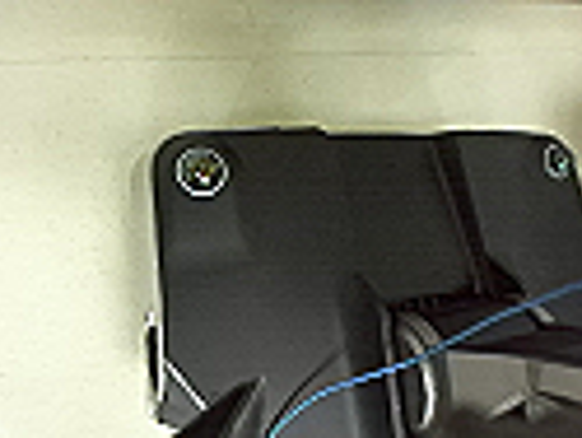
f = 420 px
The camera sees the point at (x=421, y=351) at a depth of 15.6 inches.
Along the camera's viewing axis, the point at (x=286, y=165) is 19.7 inches out.
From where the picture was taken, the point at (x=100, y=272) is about 27.2 inches away.
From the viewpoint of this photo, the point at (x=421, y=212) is 22.6 inches away.
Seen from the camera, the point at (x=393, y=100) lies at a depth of 35.6 inches.
